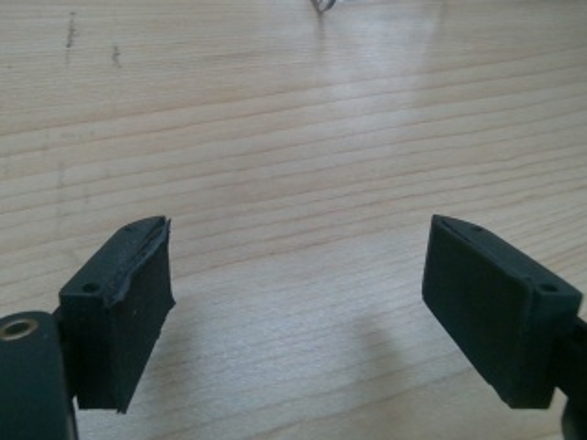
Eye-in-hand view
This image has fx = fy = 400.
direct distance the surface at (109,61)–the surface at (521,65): 19.7 centimetres
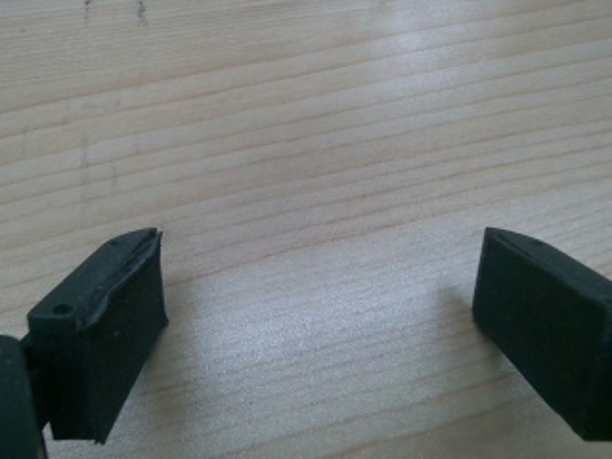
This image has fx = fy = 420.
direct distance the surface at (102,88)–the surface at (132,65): 1.4 centimetres
